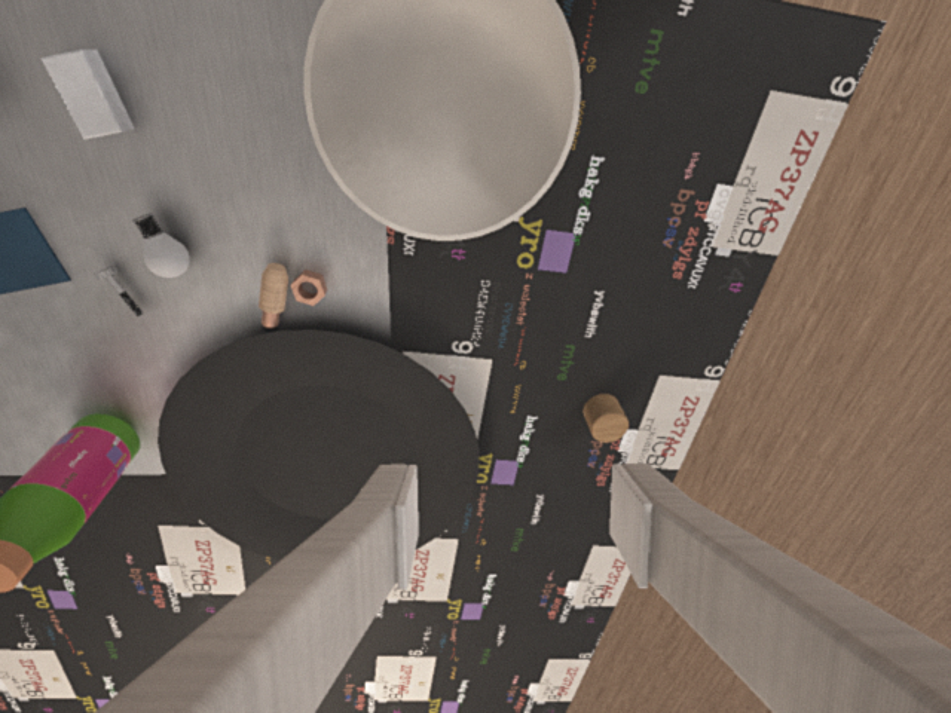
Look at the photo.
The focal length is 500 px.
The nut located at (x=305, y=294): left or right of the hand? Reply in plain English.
Compared with the jaws, the nut located at (x=305, y=294) is off to the left.

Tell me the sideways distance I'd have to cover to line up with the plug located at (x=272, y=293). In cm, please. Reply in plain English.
Relative to the jaws, the side-to-side position of the plug located at (x=272, y=293) is 13.8cm to the left.

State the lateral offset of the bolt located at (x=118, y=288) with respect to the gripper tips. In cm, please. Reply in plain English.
For the fingers to line up with the bolt located at (x=118, y=288), the hand should shift 23.8cm to the left.

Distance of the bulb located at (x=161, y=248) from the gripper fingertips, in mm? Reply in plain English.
The bulb located at (x=161, y=248) lies roughly 284mm from the fingertips.

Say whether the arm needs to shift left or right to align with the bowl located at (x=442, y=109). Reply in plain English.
The bowl located at (x=442, y=109) is positioned to the gripper's left.

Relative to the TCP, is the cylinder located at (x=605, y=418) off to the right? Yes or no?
Yes.

